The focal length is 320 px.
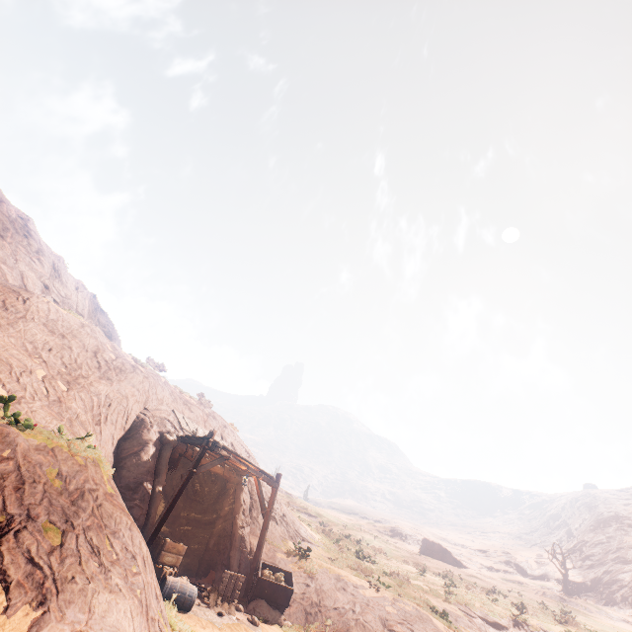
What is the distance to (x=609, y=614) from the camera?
3694 centimetres

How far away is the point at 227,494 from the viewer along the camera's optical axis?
1600 centimetres

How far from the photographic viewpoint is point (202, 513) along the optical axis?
1642 cm

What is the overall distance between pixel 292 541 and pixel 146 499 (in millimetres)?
9668

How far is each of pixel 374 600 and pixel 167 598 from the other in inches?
342

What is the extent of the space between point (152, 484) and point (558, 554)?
7811cm

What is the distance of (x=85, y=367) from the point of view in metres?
13.1

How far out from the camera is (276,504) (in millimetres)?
18938

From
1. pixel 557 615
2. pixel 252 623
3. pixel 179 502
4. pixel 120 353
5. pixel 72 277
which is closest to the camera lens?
pixel 252 623

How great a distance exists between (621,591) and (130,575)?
63783 millimetres

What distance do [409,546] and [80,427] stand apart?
5890cm

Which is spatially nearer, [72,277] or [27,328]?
[27,328]

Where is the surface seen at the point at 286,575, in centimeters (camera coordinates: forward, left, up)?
(1324, 122, -1086)

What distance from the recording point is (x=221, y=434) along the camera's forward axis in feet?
61.4

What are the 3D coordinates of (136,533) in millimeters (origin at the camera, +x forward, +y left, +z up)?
(6719, 3811, -4630)

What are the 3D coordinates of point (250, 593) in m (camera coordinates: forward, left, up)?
(12.60, 2.62, -11.09)

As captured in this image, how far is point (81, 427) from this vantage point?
10.2 m

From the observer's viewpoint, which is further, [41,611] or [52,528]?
[52,528]

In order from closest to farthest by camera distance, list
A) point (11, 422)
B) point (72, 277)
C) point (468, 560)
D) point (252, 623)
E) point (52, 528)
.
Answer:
point (52, 528) → point (11, 422) → point (252, 623) → point (72, 277) → point (468, 560)

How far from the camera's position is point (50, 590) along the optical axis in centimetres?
453

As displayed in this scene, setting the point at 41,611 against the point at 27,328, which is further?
the point at 27,328

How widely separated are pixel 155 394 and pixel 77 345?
13.1ft

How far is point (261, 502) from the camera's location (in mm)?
14414
